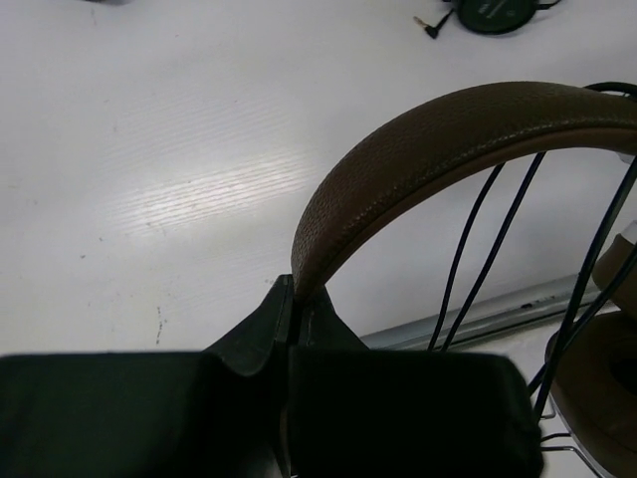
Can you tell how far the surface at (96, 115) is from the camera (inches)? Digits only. 14.7
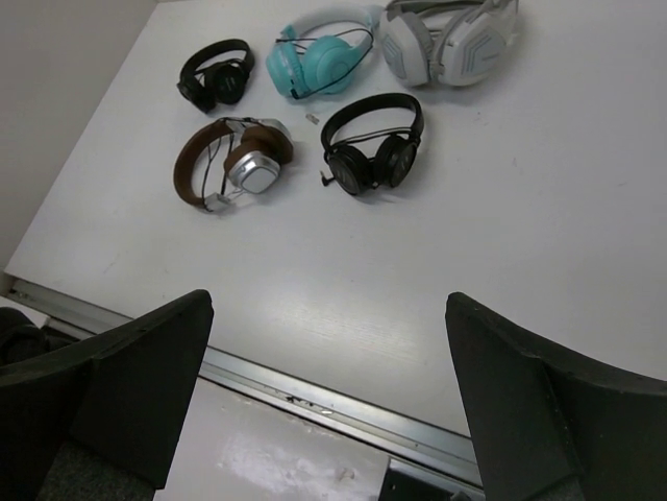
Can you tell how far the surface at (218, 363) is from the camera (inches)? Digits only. 21.9
